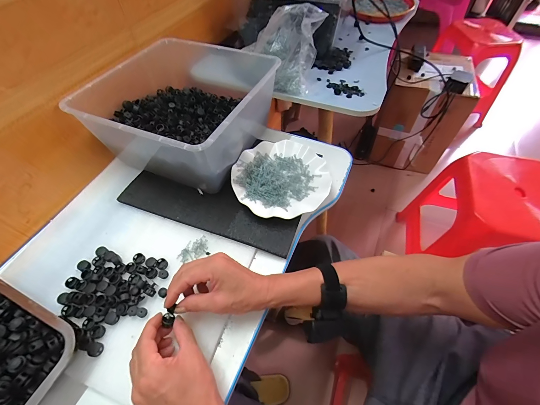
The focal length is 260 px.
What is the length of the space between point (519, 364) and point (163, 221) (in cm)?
51.7

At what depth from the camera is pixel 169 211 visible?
0.48 m

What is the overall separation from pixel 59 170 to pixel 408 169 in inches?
55.03

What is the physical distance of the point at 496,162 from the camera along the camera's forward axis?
2.547ft

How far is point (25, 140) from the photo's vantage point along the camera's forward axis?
426 millimetres

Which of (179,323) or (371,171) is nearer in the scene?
(179,323)

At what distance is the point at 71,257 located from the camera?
43.2 cm

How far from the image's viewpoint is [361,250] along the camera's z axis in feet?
4.69

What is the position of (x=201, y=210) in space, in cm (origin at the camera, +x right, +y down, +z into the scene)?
(-12.6, 1.4, 47.2)

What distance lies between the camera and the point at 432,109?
101.5cm

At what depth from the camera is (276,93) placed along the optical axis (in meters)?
0.60

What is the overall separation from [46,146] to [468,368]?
0.78 m

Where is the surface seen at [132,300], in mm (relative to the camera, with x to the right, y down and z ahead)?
(-203, 146, 384)

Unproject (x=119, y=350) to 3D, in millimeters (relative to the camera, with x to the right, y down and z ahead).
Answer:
(-206, 202, 354)

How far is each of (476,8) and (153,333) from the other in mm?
2774

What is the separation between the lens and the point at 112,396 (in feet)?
1.08

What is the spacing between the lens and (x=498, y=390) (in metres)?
0.29

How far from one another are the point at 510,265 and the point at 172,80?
716 millimetres

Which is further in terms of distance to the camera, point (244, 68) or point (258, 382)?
point (258, 382)

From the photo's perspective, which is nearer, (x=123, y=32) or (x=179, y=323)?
(x=179, y=323)

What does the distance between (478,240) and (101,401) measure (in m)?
0.89

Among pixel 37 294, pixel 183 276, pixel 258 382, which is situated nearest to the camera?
pixel 183 276

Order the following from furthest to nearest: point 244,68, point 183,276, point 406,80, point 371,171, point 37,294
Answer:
point 371,171 → point 406,80 → point 244,68 → point 37,294 → point 183,276
